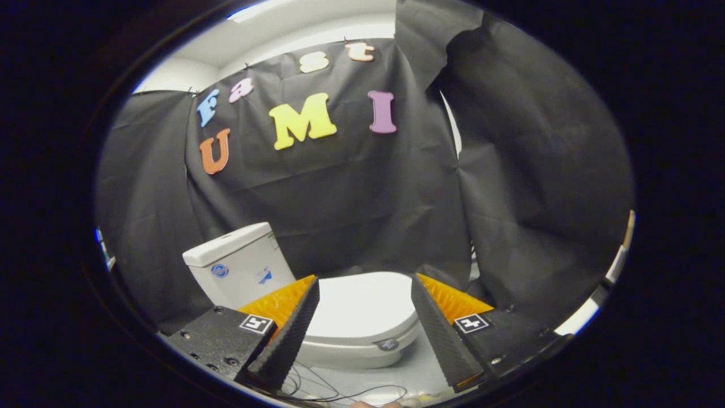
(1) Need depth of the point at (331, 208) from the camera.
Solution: It's roughly 43.7 in from the lens.
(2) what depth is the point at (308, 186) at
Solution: Maybe 41.6 in.
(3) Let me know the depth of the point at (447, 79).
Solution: 22.8 in from the camera.
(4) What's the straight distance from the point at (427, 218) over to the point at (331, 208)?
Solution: Straight line: 23.9 in.
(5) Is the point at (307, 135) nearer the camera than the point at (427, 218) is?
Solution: Yes.
